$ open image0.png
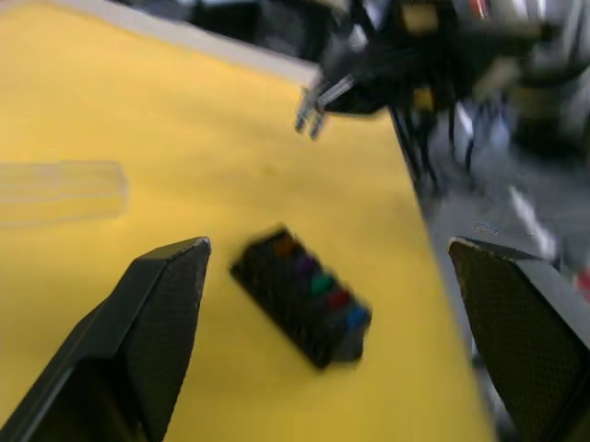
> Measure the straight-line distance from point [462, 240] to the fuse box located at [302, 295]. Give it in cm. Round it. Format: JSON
{"answer_cm": 15}
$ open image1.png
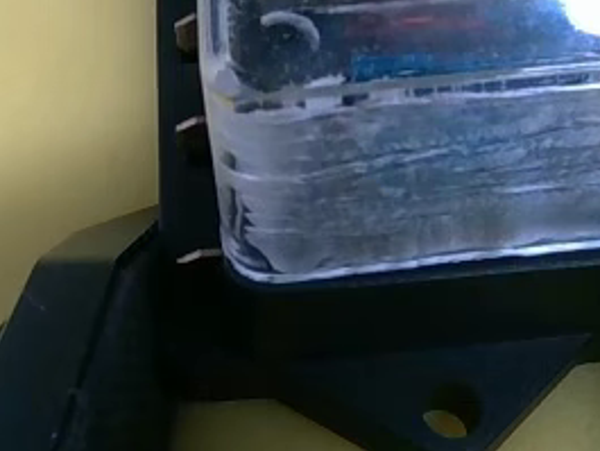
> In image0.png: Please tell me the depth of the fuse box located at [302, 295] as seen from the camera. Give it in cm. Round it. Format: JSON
{"answer_cm": 23}
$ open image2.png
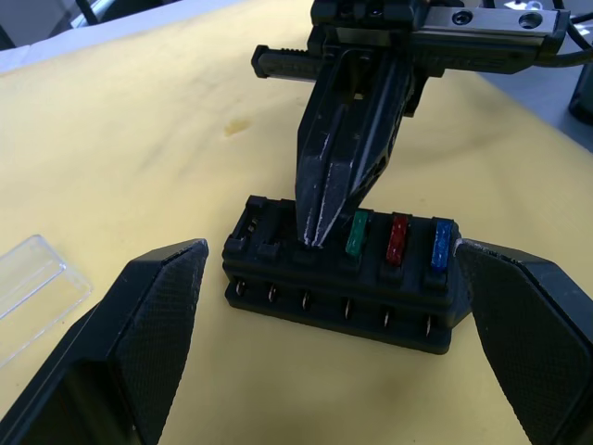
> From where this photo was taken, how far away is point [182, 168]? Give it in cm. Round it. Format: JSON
{"answer_cm": 24}
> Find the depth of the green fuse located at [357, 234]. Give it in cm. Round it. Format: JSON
{"answer_cm": 14}
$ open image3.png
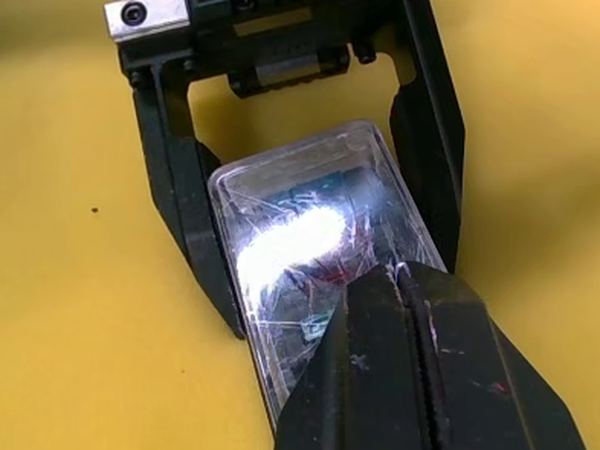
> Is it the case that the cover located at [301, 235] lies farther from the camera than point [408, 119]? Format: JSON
{"answer": false}
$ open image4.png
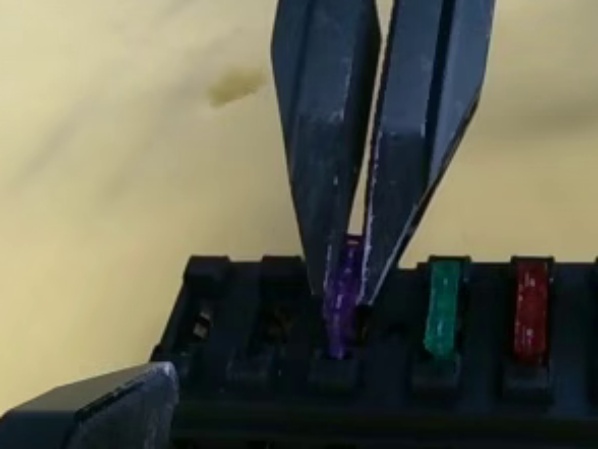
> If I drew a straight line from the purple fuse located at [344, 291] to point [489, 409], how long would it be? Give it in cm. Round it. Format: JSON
{"answer_cm": 3}
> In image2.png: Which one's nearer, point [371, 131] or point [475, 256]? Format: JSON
{"answer": "point [475, 256]"}
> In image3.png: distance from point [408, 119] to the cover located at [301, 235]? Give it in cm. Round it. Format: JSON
{"answer_cm": 5}
